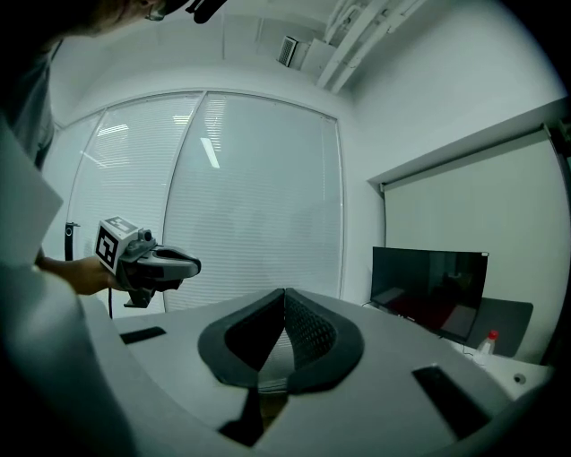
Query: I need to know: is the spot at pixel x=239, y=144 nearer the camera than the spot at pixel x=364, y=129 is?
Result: yep
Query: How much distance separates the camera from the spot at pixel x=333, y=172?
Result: 978 mm
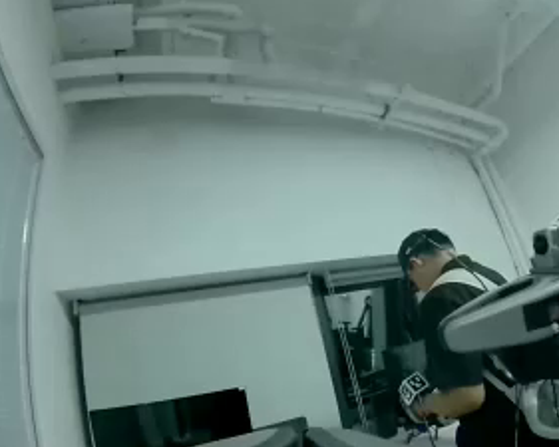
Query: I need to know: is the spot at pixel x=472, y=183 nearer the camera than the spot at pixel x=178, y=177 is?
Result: nope
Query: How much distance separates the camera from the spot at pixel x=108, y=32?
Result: 1497 mm
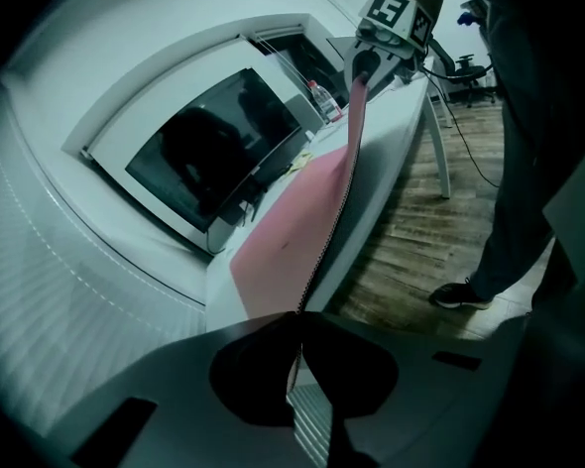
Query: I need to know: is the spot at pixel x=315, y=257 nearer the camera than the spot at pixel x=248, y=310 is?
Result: yep
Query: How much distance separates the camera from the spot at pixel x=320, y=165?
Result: 400 mm
